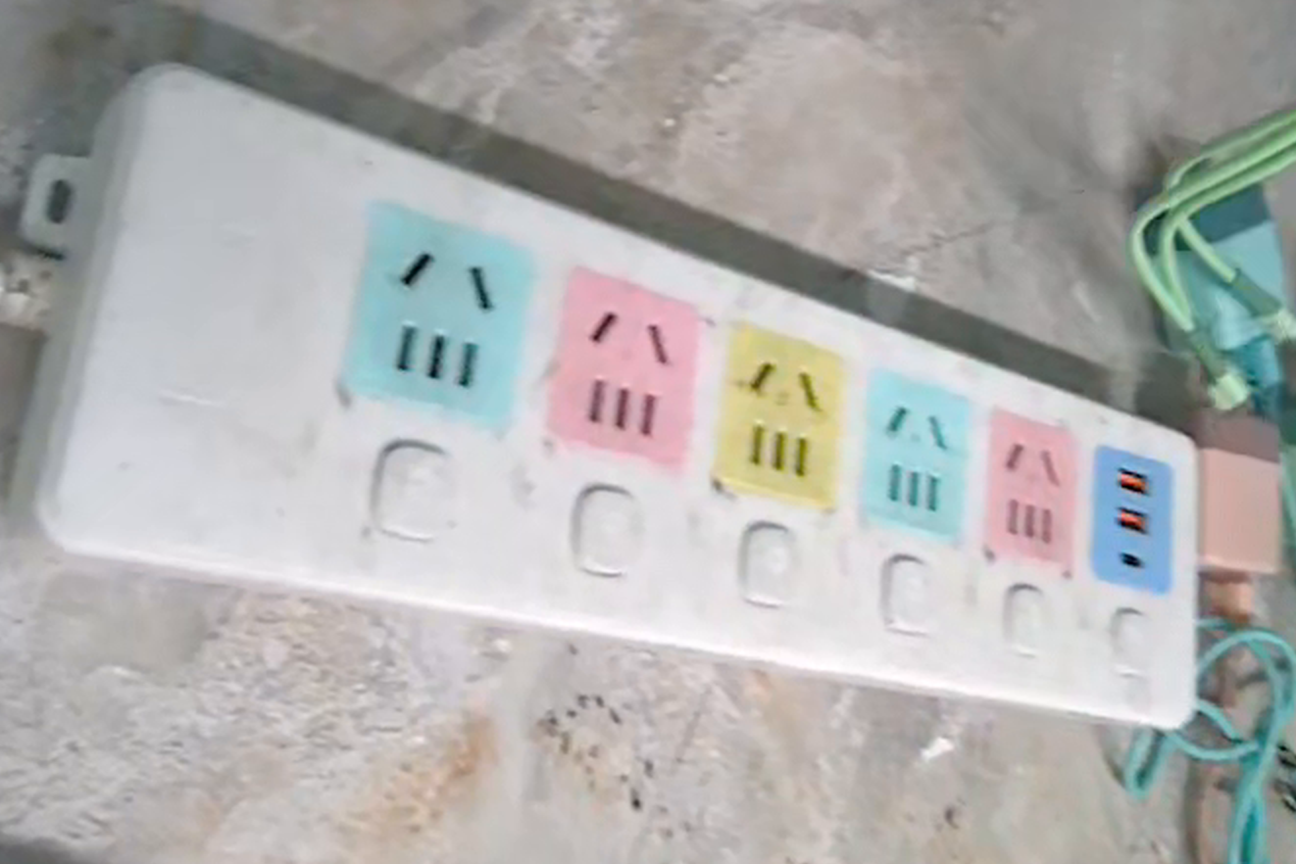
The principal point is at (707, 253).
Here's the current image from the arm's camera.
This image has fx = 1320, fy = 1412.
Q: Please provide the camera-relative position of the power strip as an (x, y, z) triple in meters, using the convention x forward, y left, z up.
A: (0.264, 0.016, -0.025)
